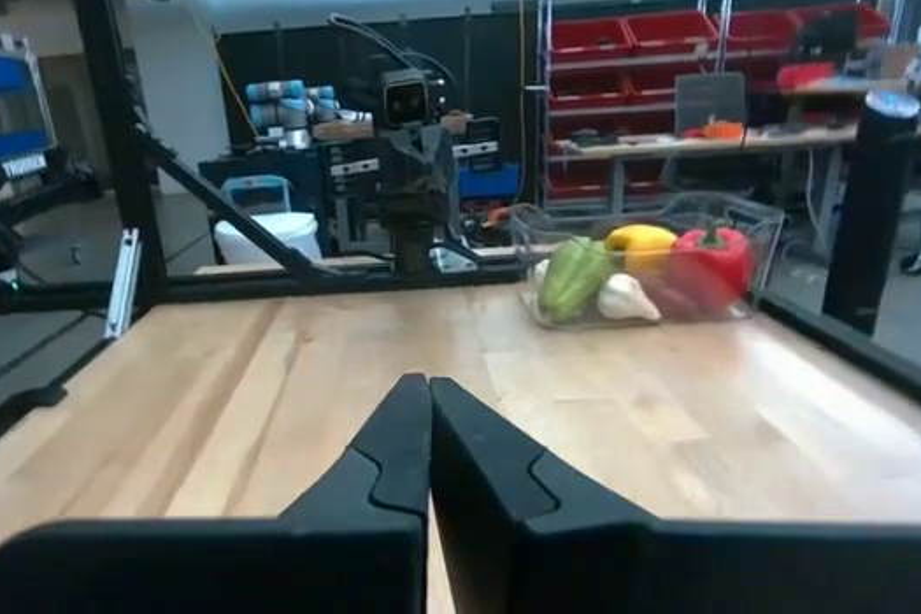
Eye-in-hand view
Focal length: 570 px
Planning a pinch grasp on the green pepper at (579, 269): how wide is it? Tell me briefly. Something like 5.8 cm.
How long is it, the green pepper at (579, 269)? Answer in a sentence. That's around 9.6 cm.
what is distance between the green pepper at (579, 269) and the yellow pepper at (642, 242)
Tell me briefly. About 11.1 cm, straight-line.
